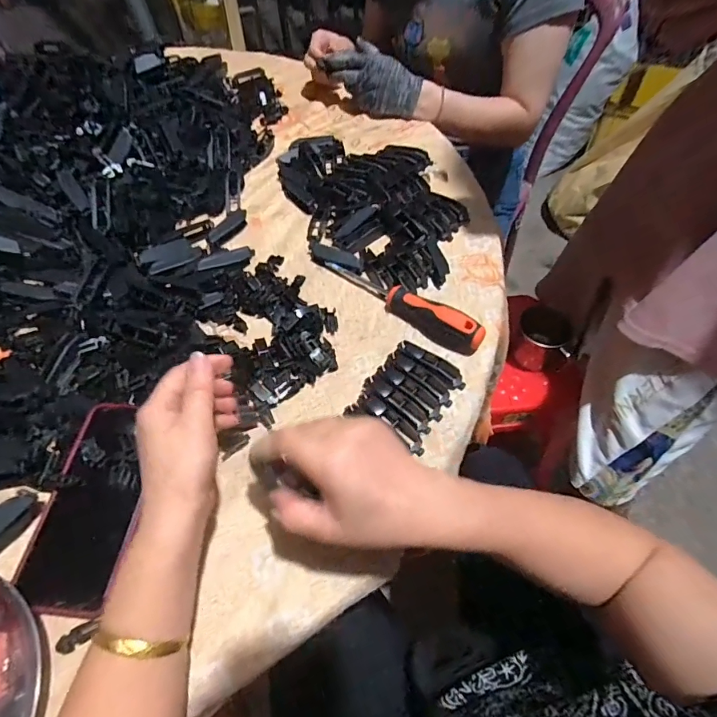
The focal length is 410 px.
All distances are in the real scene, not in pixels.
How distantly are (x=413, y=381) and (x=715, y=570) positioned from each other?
1153 mm

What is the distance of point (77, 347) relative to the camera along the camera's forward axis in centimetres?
41.8

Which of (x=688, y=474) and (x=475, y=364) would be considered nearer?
(x=475, y=364)

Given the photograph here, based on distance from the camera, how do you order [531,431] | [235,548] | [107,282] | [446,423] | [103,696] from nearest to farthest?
[103,696], [235,548], [446,423], [107,282], [531,431]

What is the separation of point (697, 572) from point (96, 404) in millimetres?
505

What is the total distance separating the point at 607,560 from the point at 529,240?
4.807 ft

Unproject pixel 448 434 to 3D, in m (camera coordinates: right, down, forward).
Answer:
(0.085, 0.071, 0.388)

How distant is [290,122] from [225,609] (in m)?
0.674

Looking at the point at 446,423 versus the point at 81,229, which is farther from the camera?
the point at 81,229

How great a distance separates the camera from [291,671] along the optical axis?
0.422 metres

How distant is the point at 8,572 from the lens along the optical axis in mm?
323

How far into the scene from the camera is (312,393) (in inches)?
16.29

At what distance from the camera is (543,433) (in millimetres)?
972

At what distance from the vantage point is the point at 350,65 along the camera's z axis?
637 millimetres

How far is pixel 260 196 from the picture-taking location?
22.85 inches

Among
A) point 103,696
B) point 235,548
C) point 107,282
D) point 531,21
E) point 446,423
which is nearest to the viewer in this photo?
point 103,696

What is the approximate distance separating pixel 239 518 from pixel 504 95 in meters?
0.732

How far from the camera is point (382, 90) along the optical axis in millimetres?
640

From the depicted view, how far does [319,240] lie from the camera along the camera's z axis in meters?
0.528

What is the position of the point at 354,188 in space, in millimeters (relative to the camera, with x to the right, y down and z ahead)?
(-6, -227, 552)

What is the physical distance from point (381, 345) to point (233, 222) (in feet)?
0.894

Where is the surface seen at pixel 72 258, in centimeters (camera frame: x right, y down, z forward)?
(-33.5, -11.6, 48.5)

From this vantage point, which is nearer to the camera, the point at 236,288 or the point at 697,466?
the point at 236,288
